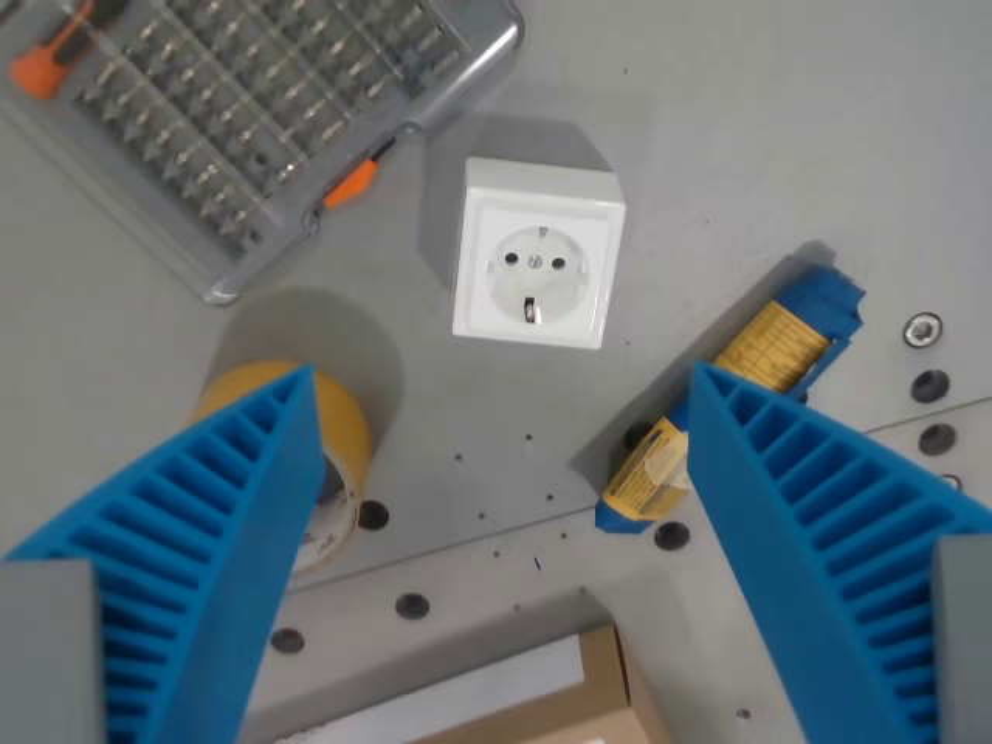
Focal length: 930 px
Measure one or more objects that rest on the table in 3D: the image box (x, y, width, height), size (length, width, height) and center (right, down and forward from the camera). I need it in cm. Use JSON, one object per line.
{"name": "white power socket", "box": [453, 158, 173, 191], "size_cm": [6.2, 6.1, 5.1], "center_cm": [1.5, -5.0, 38.2]}

